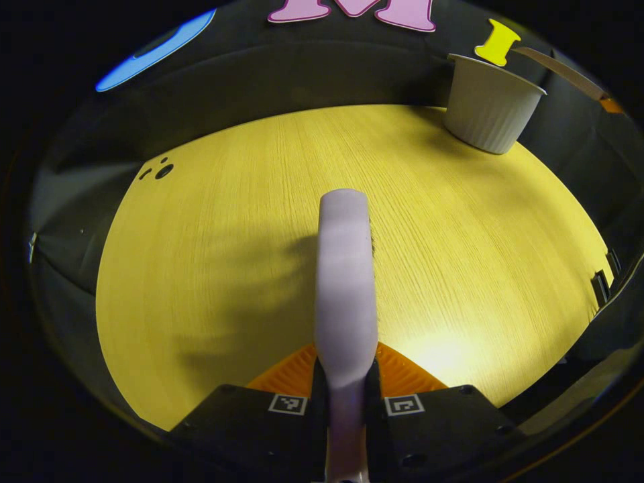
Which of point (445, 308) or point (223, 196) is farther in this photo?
point (223, 196)

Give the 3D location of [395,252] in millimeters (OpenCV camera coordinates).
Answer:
(75, 13, 210)

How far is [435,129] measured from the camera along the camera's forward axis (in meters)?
0.318

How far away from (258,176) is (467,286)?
0.302 meters

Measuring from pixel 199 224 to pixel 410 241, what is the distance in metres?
0.259

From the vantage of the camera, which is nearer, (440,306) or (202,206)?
(440,306)

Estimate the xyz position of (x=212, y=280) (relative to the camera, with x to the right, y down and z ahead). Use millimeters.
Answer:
(-122, 48, 213)

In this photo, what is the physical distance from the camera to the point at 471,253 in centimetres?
20.1

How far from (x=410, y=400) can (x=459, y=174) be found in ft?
1.050

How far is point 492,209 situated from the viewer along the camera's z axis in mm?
226

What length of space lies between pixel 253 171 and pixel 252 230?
11.0cm

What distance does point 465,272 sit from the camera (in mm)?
192

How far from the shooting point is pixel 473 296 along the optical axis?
17.8 cm

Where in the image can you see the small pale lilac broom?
(345, 267)

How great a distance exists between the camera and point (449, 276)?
19.2cm

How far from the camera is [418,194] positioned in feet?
0.792

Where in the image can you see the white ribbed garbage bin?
(490,104)

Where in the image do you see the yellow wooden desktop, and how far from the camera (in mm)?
(237,221), 242 mm

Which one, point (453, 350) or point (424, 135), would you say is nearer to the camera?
point (453, 350)

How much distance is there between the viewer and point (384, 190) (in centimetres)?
24.7
